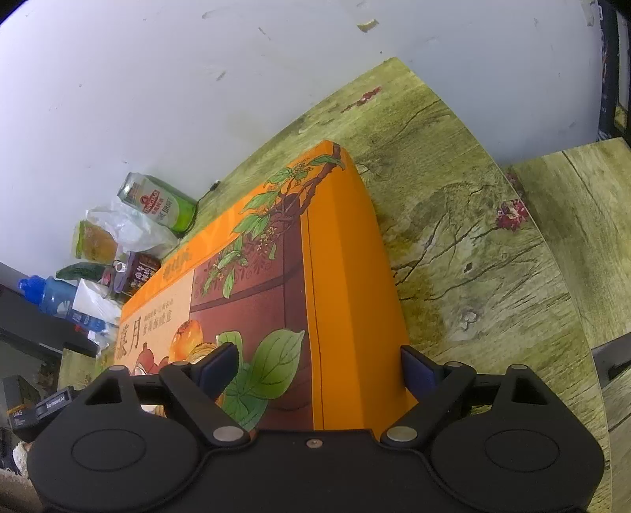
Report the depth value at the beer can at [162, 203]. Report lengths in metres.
0.486 m
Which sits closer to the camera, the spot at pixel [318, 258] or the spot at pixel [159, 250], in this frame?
the spot at pixel [318, 258]
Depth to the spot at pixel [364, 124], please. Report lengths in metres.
0.319 m
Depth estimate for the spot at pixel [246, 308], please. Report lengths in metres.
0.159 m
